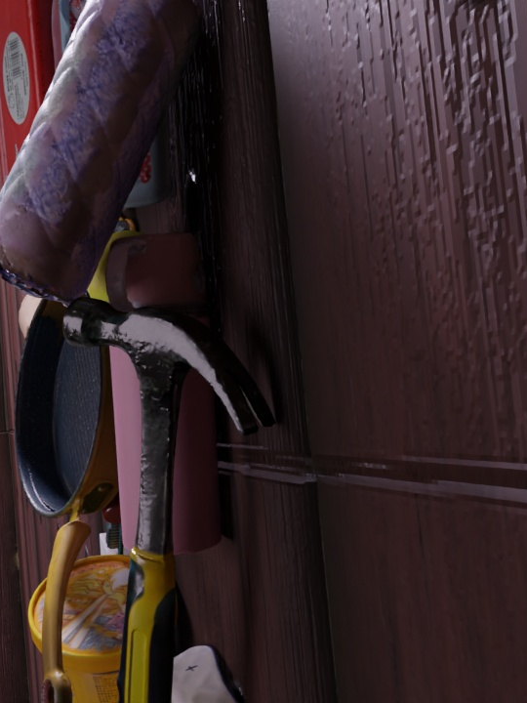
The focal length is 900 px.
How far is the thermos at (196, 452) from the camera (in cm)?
56.4
